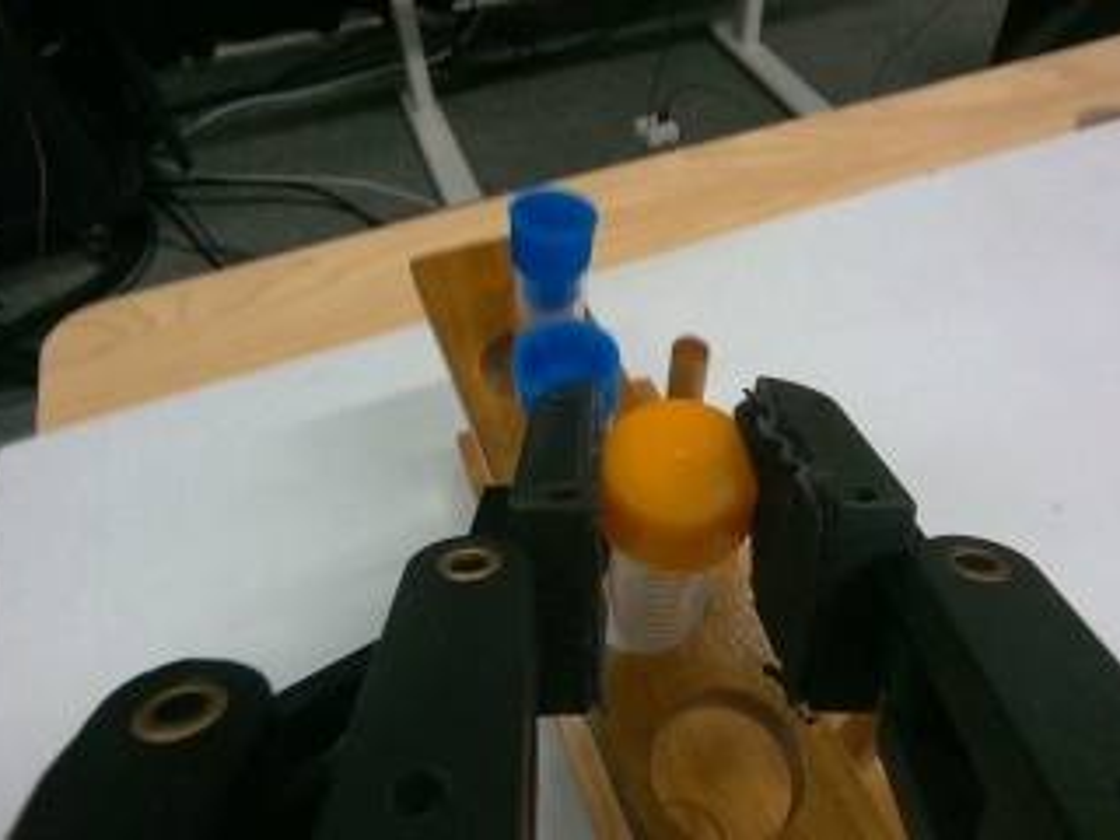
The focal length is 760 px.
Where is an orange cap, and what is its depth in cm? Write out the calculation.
Position in the image: (673, 463)
Edges: (679, 400), (679, 572)
Apparent span = 572 - 400 = 172 px
True span ≈ 2.2 cm
Distance = focal length × true span / apparent span = 760 × 2.2 / 172 = 9.7 cm
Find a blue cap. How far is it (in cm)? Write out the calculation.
Position in the image: (551, 215)
Edges: (553, 190), (553, 306)
Apparent span = 306 - 190 = 116 px
True span ≈ 2.2 cm
Distance = focal length × true span / apparent span = 760 × 2.2 / 116 = 14.4 cm
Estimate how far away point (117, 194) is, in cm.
122.5
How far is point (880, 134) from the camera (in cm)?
42.0
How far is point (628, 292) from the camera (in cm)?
31.0
